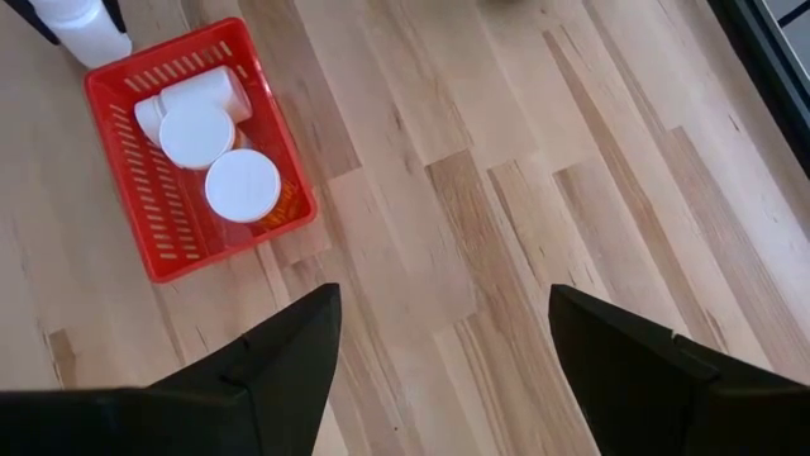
1. Q: lateral offset of the basket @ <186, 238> from the end effector's fingertips. Tell me briefly.
Roughly 17.6 cm to the left.
2. What is the forward (approach-axis) distance from the jaw tips to the white cap @ <243, 181>? Tell me briefly.
Approx. 14.8 cm.
3. Forward gap along the approach axis between gripper tips and the basket? Answer in a sentence.
I'd say 18.2 cm.
4. If I wanted my jaws lined up with the white cap @ <243, 181>, how far would I slide sideways? Tell me briefly.
About 11.3 cm to the left.
